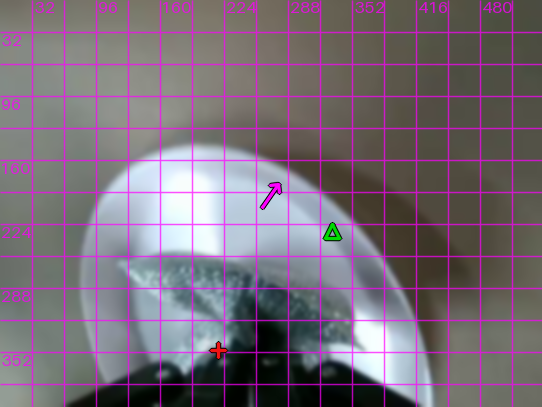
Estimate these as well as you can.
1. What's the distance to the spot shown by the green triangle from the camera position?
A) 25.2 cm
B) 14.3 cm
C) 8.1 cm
B)
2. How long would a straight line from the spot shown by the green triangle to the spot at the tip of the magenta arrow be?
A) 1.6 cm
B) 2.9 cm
B)
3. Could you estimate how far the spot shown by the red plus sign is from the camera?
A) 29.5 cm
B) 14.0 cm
B)
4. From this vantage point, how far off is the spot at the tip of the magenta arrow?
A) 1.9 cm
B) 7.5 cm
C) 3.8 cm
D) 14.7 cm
D)
